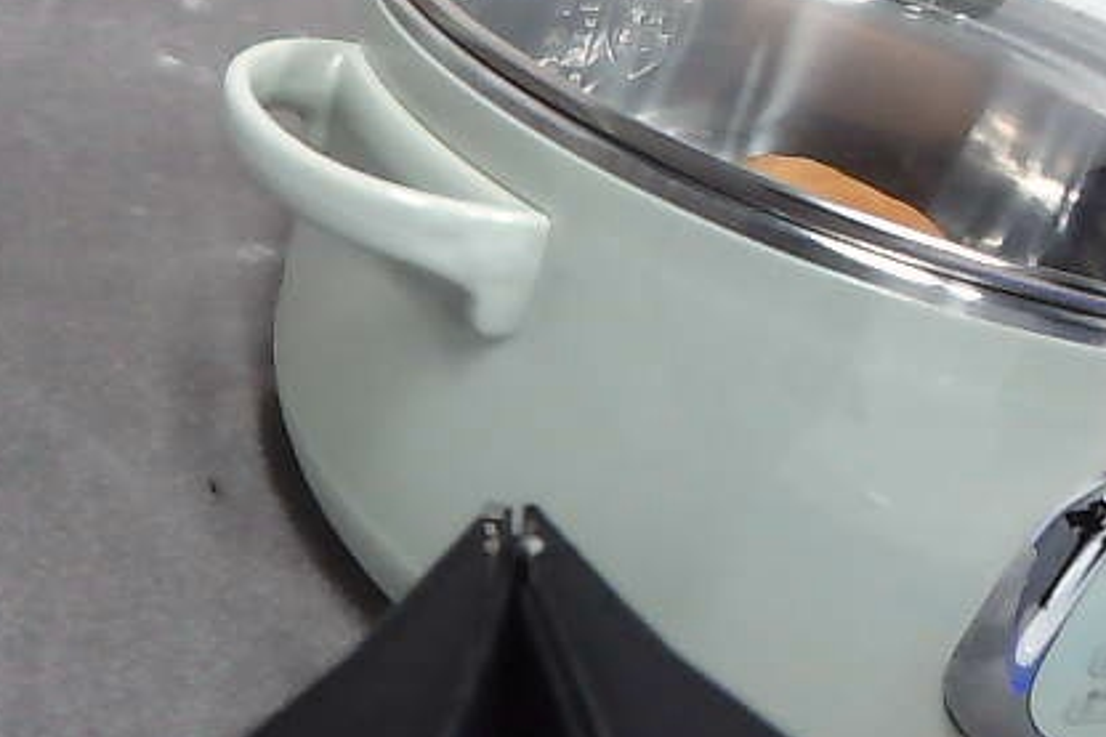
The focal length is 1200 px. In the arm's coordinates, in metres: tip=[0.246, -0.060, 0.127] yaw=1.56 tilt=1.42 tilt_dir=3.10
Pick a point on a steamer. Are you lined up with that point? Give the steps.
Steamer: pixel (705, 435)
Spot straight below the gripper: below the picture
Offset right in the picture ≈ 0.038 m
Offset up in the picture ≈ 0.061 m
Picture right, in the arm's axes = (cos(yaw), sin(yaw)) = (cos(1.56), sin(1.56)) = (0.011, 1.000)
Picture up, in the arm's axes = (-sin(yaw), cos(yaw)) = (-1.000, 0.011)
Move = offset right × picture right + offset up × picture up = 0.038 × (0.011, 1.000) + 0.061 × (-1.000, 0.011) = (-0.061, 0.039) m
Goal = tip + move = (0.246, -0.060) + (-0.061, 0.039) = (0.185, -0.021) m
Length of the move = √((-0.061)² + 0.039²) = 0.072 m
Lined up (within 0.02 m)? 0.072 ≥ 0.02, so no
